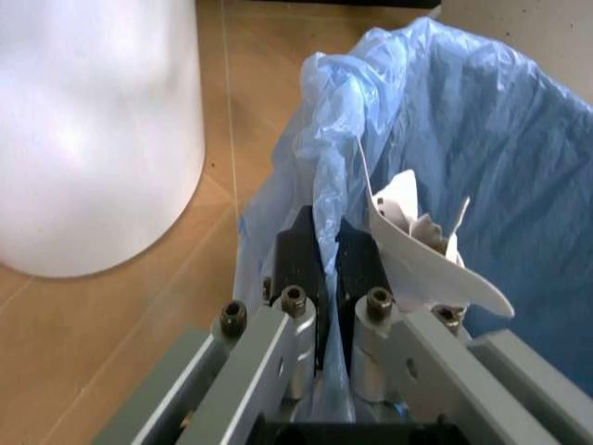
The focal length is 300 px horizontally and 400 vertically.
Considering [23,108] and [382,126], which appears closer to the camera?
[382,126]

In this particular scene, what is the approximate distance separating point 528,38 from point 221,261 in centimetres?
47.5

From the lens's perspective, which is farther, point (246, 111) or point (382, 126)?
point (246, 111)

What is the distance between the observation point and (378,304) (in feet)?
0.291

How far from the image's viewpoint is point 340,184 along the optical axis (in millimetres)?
112

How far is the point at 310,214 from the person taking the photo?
0.122m

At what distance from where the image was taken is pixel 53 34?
22.1cm

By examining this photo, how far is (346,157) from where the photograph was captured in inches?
4.79

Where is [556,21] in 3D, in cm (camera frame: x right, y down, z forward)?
(31.8, -18.4, 36.1)

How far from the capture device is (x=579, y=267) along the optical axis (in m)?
0.191

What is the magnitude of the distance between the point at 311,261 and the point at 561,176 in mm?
180

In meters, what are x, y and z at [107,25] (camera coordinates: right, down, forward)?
(-0.154, -0.123, 0.246)

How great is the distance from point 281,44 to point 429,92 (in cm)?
58.3

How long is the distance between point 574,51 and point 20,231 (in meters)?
0.667

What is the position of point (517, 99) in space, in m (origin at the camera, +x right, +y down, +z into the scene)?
(0.130, -0.055, 0.173)

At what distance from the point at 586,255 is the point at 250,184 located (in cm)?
42.5

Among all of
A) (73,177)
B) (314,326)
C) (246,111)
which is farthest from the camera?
(246,111)

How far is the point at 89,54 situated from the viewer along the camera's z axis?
24.6 centimetres

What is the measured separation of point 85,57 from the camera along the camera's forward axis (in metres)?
0.245

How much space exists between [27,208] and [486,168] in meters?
0.420

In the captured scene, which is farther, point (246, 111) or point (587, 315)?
point (246, 111)

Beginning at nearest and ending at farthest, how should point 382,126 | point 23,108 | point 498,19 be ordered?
point 382,126
point 23,108
point 498,19

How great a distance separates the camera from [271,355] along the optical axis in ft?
0.237
